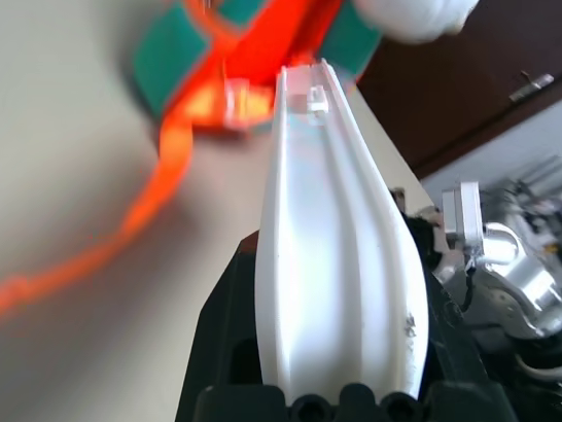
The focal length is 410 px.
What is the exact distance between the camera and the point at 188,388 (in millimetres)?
70

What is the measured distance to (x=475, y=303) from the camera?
1.223 feet

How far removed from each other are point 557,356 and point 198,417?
413mm

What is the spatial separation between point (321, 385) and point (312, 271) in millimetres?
22

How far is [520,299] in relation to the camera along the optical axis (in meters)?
0.34

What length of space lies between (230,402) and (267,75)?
1.041 ft

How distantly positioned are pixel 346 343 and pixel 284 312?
1.3 cm

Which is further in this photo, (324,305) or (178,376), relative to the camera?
(178,376)

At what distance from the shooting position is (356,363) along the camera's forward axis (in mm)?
73

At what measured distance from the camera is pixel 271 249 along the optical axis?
8.3 cm

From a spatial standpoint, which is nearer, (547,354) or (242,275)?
(242,275)

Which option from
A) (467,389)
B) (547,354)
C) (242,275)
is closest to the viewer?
(467,389)

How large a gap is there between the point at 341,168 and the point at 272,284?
41mm

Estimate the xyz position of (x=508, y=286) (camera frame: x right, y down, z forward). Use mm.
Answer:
(190, 63, 331)

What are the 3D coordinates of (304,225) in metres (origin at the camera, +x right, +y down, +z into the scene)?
(0.005, 0.003, 0.091)

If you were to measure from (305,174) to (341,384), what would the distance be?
0.176ft

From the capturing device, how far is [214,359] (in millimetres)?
74

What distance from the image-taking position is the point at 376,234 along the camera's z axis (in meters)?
0.09

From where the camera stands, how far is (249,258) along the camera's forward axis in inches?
3.82

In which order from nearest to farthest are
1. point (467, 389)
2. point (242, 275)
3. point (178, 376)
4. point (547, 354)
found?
point (467, 389) → point (242, 275) → point (178, 376) → point (547, 354)

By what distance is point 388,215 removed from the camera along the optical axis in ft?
0.29

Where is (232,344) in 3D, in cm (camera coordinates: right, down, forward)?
(-0.9, 2.5, 7.7)

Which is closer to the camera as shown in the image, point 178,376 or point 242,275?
point 242,275
